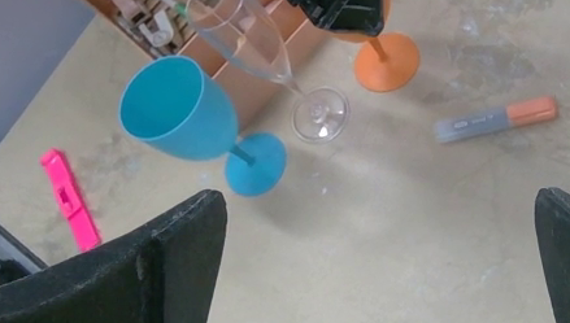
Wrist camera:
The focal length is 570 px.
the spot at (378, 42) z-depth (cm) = 59.1
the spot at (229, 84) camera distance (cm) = 61.4
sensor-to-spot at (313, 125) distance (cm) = 62.8
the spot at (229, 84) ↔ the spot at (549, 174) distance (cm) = 33.8
